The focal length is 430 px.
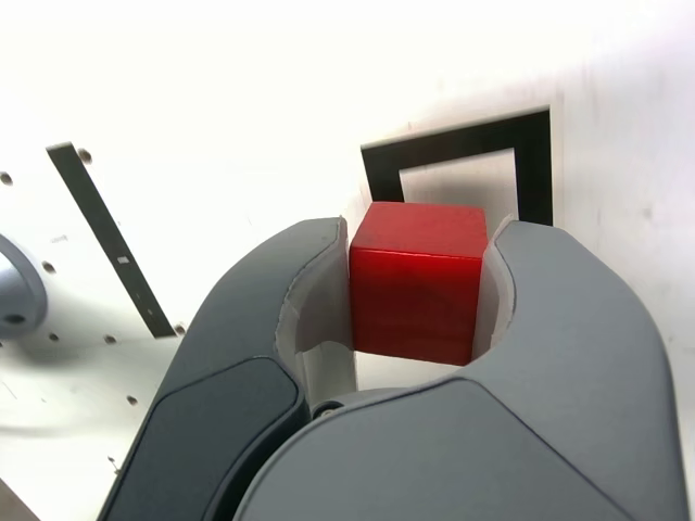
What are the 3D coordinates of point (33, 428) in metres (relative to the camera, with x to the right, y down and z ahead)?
(-0.302, 0.162, 0.408)

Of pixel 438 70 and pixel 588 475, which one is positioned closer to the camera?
pixel 588 475

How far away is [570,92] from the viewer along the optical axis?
0.206 meters

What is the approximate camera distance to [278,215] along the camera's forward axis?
260 mm

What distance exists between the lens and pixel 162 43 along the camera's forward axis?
22.1cm

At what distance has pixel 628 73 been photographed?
198 millimetres

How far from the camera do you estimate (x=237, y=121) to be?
0.235 meters

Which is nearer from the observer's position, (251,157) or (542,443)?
(542,443)

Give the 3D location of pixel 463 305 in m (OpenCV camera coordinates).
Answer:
(0.032, 0.012, 0.116)

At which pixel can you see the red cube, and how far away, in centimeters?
[418, 280], 11.6 centimeters

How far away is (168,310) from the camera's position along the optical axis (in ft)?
1.017

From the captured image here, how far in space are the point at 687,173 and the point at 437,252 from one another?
0.616 feet

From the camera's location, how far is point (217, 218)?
0.267 metres

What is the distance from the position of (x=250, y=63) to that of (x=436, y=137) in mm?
105

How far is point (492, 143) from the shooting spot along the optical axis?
8.76 inches

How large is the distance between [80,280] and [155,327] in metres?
0.063

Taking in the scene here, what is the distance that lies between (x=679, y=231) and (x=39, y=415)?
525 mm

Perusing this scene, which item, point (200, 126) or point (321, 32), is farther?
point (200, 126)
